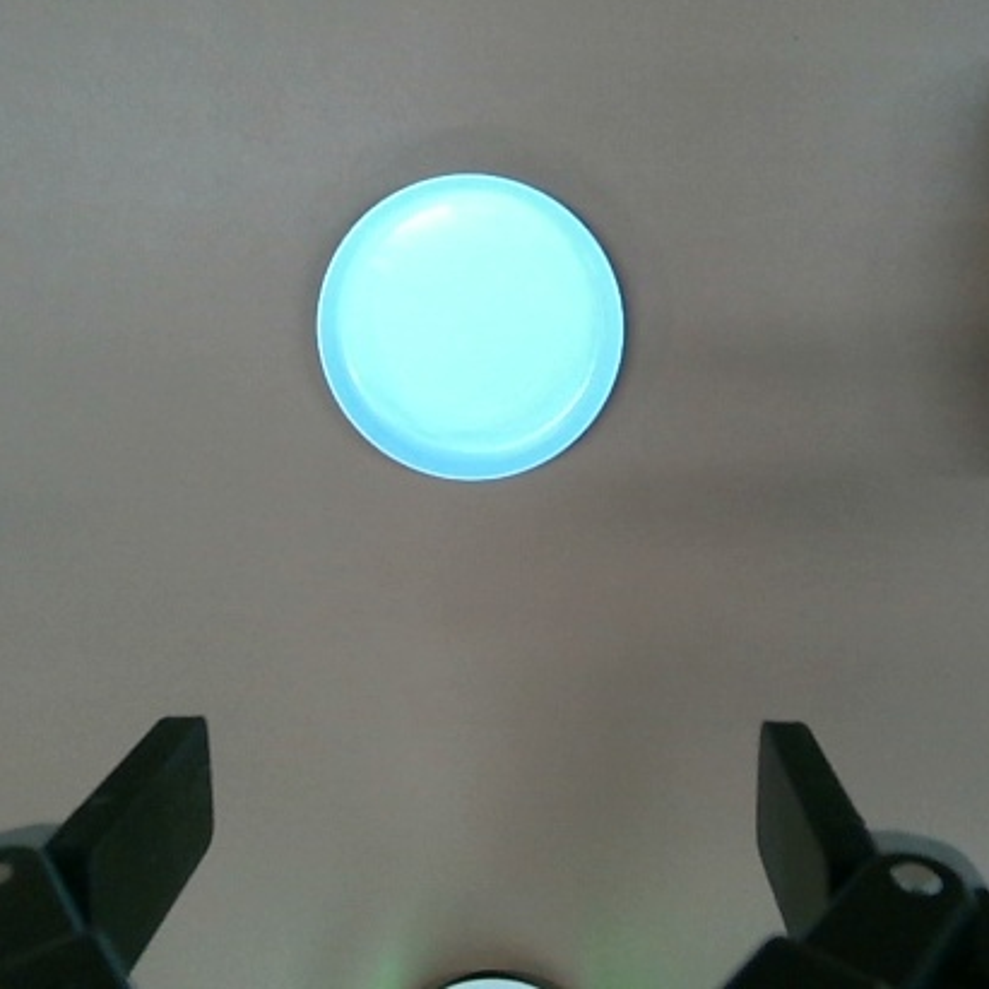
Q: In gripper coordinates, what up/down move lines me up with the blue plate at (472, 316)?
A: 9.1 centimeters up
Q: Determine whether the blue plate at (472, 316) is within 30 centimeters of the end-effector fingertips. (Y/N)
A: N
